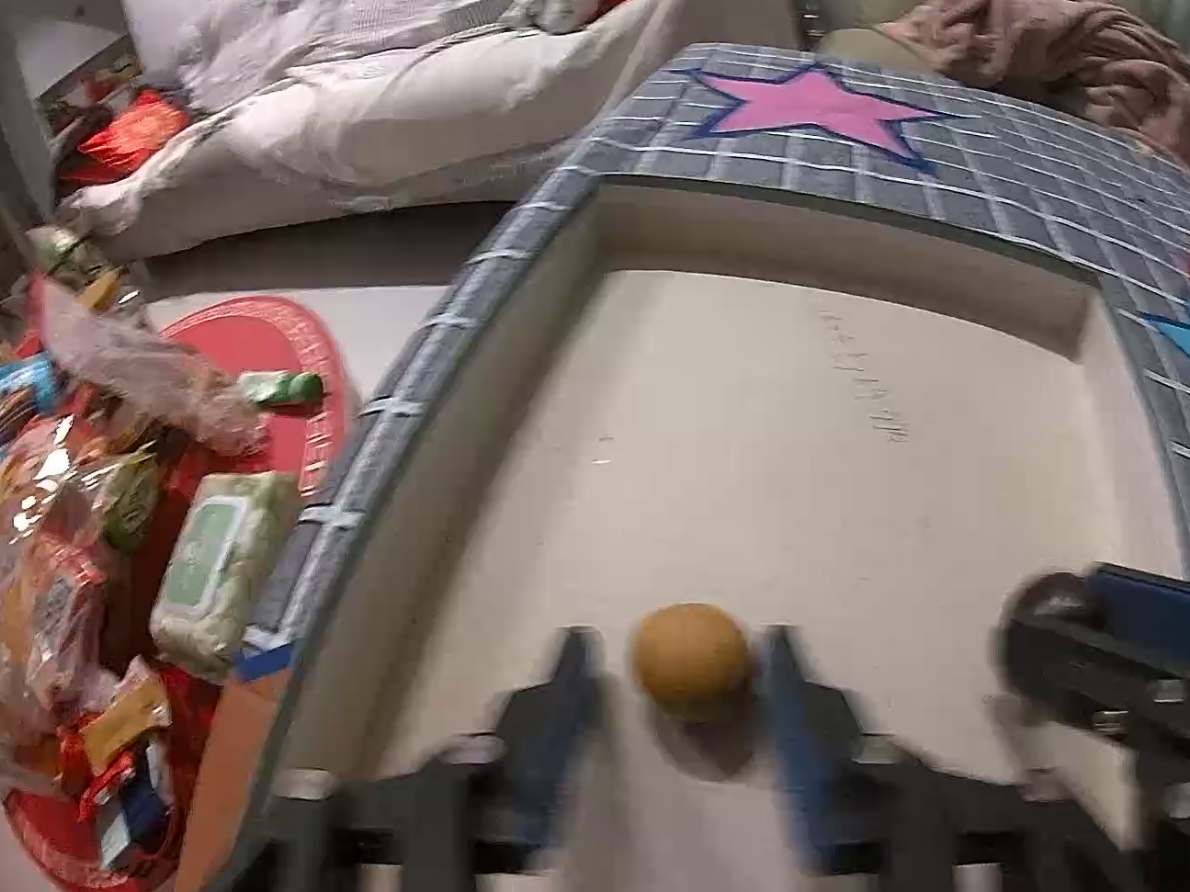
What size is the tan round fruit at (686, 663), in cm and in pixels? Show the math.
Real size ≈ 2.4 cm
Endpoints: (634, 677), (750, 648)
Apparent size = √((750 − 634)² + (677 − 648)²) = 120 px
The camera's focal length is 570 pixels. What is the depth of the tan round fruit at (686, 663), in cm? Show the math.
Distance = focal length × real size / apparent size = 570 × 2.4 / 120 = 11.4 cm
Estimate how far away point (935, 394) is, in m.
0.173
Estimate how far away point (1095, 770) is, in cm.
10.7
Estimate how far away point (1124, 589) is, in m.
0.103
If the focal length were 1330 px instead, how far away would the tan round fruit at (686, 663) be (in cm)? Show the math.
Distance = focal length × real size / apparent size = 1330 × 2.4 / 120 = 26.6 cm
